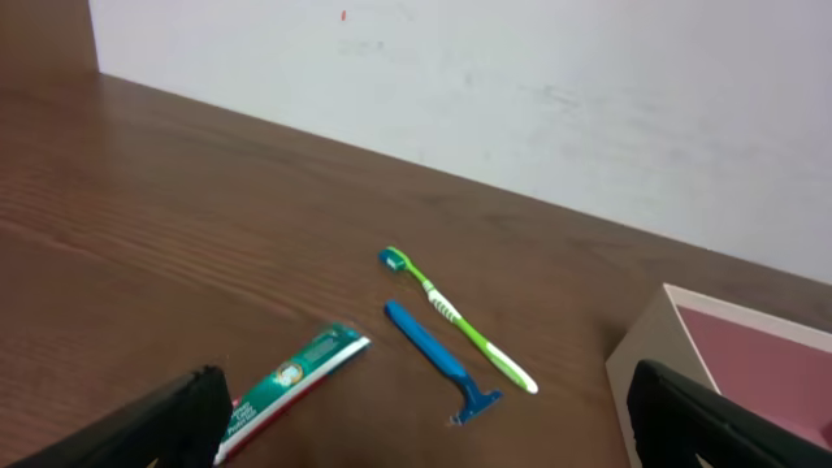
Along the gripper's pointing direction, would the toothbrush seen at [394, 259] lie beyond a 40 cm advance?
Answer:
no
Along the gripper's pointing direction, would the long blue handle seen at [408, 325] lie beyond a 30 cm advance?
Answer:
no
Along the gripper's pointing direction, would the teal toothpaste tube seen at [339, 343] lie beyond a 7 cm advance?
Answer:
yes
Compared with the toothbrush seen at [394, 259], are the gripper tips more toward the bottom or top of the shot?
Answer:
The gripper tips are closer to the bottom edge than the toothbrush seen at [394, 259].
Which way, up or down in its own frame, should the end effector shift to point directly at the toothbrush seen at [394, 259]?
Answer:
To aim directly at the toothbrush seen at [394, 259], the end effector must shift, in its own frame, down.
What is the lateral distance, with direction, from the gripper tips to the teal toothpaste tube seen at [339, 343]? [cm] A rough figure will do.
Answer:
Taken left-right from the claw, the teal toothpaste tube seen at [339, 343] is located 6 cm left.
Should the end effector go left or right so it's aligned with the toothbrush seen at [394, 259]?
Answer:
To reach the toothbrush seen at [394, 259], the hand has to go left.
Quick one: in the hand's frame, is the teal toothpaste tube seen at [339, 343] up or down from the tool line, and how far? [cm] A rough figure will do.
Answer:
The up/down move of the end effector in its own frame that lines it up with the teal toothpaste tube seen at [339, 343] is 13 cm down.
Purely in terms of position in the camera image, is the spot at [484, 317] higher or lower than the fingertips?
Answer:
In the camera image, the spot at [484, 317] appears higher than the fingertips.
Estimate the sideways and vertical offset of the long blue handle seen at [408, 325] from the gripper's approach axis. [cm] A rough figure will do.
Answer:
The in-plane displacement from the gripper axis to the long blue handle seen at [408, 325] amounts to 1 cm left and 14 cm down.
